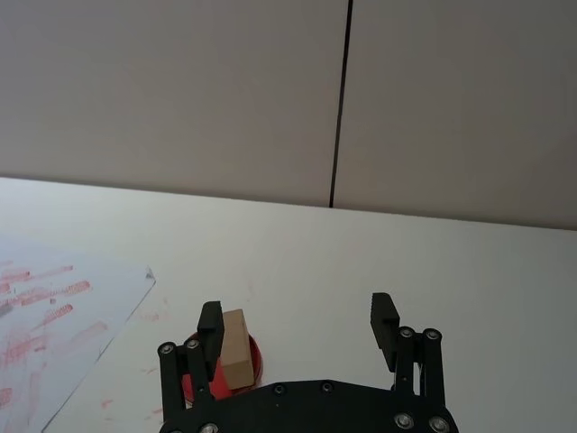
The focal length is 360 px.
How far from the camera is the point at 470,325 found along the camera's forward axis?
0.981 ft

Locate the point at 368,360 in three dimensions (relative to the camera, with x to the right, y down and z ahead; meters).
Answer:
(0.063, 0.112, 0.276)

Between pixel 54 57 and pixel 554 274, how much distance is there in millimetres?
567

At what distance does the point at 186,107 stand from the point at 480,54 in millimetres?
292

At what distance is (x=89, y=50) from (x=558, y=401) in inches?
20.53

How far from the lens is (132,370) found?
10.59 inches

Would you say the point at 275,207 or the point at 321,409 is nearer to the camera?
the point at 321,409

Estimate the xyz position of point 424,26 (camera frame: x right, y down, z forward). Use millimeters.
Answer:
(115, -160, 296)

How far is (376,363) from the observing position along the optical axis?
274 mm

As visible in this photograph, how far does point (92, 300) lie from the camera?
32.1cm

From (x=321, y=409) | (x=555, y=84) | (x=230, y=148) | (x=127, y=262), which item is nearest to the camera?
(x=321, y=409)

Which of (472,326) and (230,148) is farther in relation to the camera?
(230,148)

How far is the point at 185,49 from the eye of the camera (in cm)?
35.2

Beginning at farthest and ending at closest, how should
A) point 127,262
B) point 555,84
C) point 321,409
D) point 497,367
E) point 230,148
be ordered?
point 230,148
point 127,262
point 555,84
point 497,367
point 321,409

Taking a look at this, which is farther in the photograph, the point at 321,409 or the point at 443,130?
the point at 443,130

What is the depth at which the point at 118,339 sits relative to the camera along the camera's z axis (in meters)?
0.29

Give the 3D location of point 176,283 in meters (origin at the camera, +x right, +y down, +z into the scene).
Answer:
(-0.106, 0.064, 0.337)

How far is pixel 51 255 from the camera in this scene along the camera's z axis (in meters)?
0.37

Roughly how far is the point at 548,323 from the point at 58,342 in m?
0.41

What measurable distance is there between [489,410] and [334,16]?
330mm

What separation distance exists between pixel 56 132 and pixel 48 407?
0.34m

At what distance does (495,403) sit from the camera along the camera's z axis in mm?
247

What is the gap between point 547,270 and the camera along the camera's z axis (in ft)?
1.12
